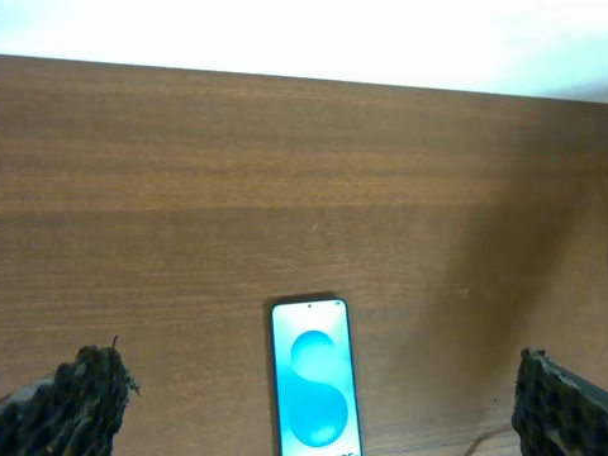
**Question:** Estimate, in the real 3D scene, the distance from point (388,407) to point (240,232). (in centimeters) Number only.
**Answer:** 22.6

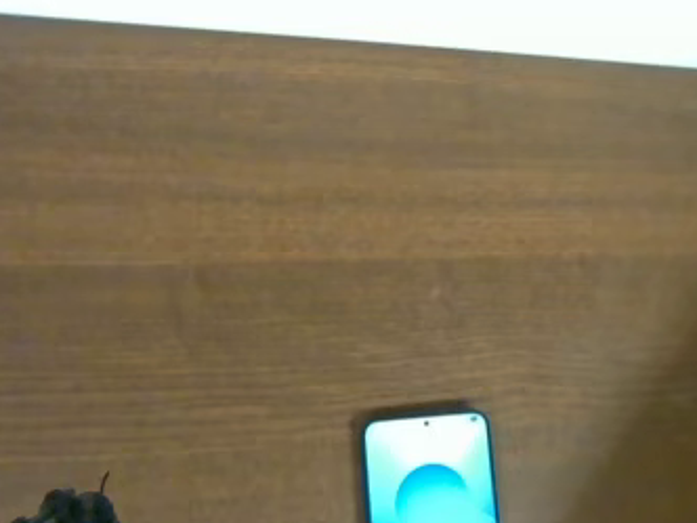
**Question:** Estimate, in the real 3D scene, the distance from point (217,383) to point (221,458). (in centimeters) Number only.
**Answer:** 4.1

